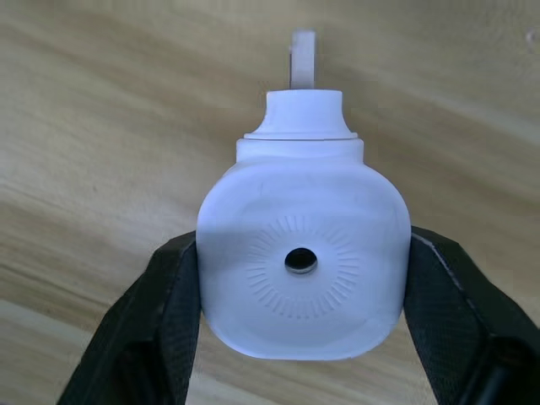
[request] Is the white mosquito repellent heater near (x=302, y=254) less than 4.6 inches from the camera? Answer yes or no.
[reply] Yes
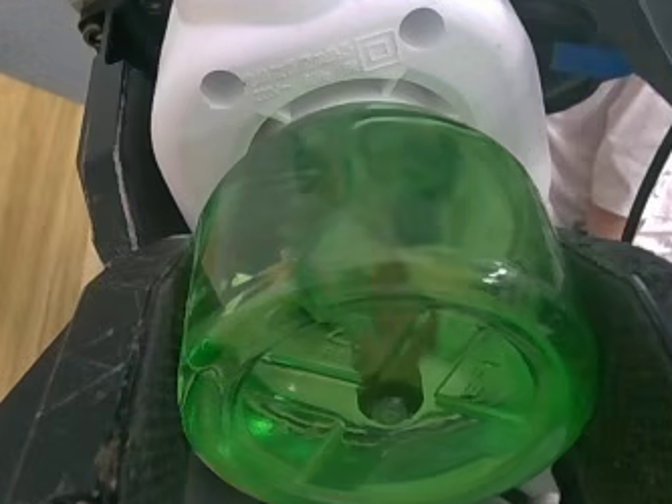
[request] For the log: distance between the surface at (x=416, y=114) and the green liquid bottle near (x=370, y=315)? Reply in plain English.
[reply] Taking depth into account, the surface at (x=416, y=114) and the green liquid bottle near (x=370, y=315) are 1.1 inches apart.
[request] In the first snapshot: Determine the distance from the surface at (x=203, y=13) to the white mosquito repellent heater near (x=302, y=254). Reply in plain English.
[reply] The surface at (x=203, y=13) and the white mosquito repellent heater near (x=302, y=254) sit about 3.4 inches from each other.
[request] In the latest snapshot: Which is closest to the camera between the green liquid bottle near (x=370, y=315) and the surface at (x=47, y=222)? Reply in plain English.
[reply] The nearer to the camera, of the green liquid bottle near (x=370, y=315) and the surface at (x=47, y=222), is the green liquid bottle near (x=370, y=315).
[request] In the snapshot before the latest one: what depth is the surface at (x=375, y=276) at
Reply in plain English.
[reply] The surface at (x=375, y=276) is at a depth of 3.4 inches.
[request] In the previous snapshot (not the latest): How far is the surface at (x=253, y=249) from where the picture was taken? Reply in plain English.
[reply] Relative to the camera, the surface at (x=253, y=249) sits at a depth of 3.4 inches.
